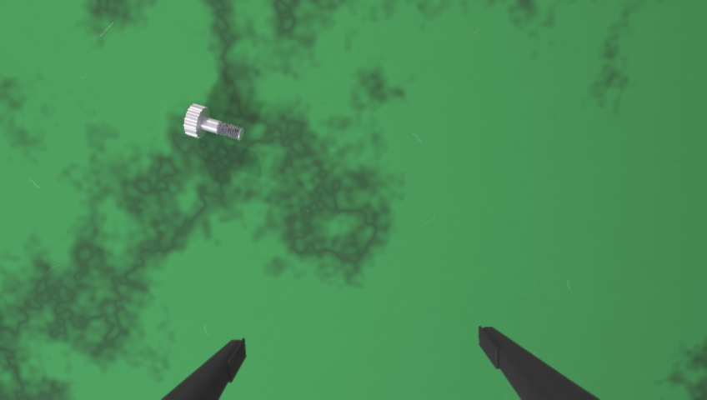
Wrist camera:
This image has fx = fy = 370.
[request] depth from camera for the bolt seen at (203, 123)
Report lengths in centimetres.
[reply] 21.6 centimetres
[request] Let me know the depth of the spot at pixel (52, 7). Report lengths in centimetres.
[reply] 22.1 centimetres
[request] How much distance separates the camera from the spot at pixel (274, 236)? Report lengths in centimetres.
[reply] 23.7 centimetres
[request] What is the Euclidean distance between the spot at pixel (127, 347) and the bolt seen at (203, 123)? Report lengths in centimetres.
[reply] 15.6 centimetres
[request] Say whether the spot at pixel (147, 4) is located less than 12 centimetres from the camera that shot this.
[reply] No
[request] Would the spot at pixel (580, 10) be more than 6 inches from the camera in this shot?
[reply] Yes
